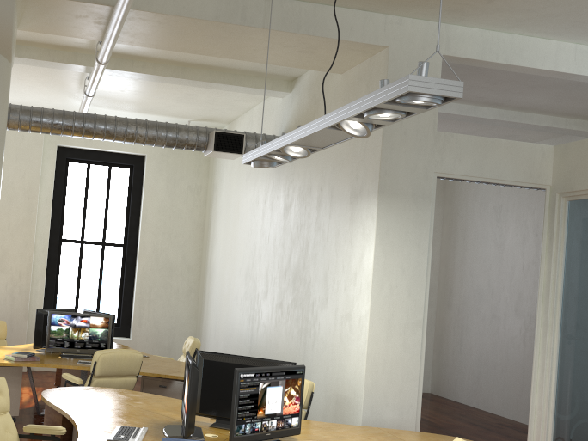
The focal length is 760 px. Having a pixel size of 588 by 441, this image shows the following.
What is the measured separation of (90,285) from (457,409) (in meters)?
11.2

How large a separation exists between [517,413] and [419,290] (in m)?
6.28

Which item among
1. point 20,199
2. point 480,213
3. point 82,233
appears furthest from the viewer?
point 480,213

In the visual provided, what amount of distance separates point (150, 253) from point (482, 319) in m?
5.88

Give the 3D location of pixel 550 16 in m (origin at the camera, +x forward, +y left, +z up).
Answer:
(7.34, -2.24, 1.81)

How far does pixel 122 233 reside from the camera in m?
21.2

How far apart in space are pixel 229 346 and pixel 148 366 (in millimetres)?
2610

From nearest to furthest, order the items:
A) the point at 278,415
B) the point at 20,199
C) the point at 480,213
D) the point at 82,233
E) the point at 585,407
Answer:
the point at 278,415 → the point at 585,407 → the point at 20,199 → the point at 82,233 → the point at 480,213

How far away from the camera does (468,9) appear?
7.20 metres

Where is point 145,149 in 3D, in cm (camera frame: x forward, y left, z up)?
(1345, 264, 128)

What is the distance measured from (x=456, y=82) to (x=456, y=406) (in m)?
10.6

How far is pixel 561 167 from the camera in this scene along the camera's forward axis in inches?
306

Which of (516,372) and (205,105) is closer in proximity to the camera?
(205,105)

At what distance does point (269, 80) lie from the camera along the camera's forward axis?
981 cm

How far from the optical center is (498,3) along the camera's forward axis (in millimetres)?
7035

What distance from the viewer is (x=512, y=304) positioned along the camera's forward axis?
13.1 meters

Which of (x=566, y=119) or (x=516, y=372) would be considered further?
(x=516, y=372)

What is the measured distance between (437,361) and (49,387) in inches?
294

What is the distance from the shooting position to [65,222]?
66.4ft

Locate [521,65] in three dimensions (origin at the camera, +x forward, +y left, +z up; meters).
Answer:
(7.84, -2.14, 1.48)

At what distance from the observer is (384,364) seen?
23.6ft

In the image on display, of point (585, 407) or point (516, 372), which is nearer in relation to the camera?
point (585, 407)

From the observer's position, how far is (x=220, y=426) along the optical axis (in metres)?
5.71
